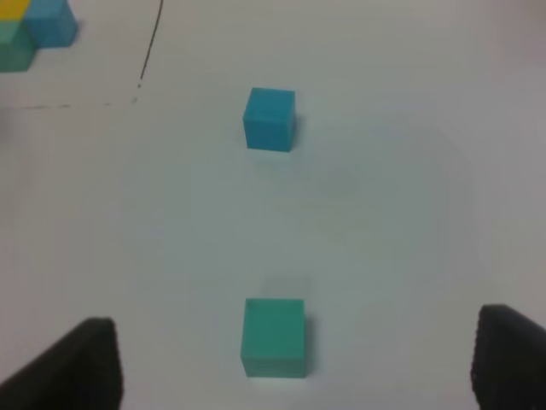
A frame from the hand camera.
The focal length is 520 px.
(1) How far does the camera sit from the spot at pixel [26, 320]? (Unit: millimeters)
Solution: approximately 357 mm
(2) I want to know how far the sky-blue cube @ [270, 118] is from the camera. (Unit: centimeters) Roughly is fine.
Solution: approximately 43 cm
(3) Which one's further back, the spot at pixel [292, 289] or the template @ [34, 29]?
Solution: the template @ [34, 29]
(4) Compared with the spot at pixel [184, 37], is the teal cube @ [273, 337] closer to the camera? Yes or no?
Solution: yes
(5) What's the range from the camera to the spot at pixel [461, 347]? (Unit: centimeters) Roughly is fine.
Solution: approximately 35 cm
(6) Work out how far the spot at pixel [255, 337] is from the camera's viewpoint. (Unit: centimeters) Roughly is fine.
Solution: approximately 31 cm
